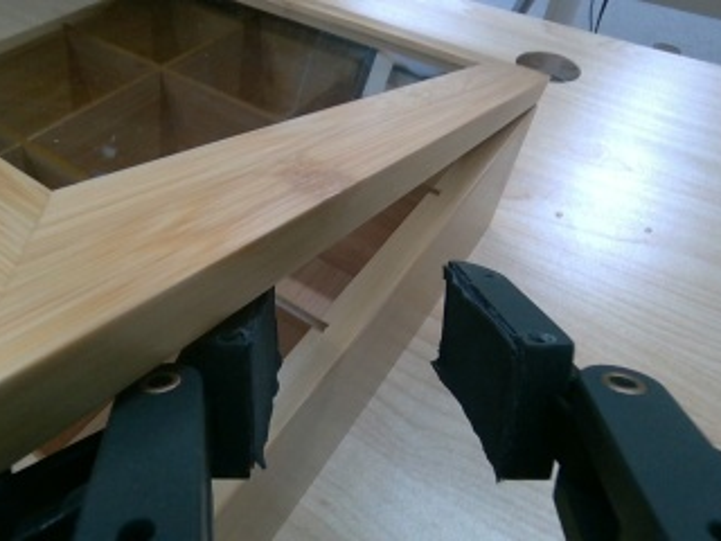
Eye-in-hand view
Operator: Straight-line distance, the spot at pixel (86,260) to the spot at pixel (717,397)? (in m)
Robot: 0.247
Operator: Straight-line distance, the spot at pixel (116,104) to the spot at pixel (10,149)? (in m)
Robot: 0.047
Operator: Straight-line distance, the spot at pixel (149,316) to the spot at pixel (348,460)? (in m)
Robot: 0.141
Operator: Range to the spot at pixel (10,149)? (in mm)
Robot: 170
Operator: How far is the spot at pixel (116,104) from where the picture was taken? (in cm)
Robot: 20.1
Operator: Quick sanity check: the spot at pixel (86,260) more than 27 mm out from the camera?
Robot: yep
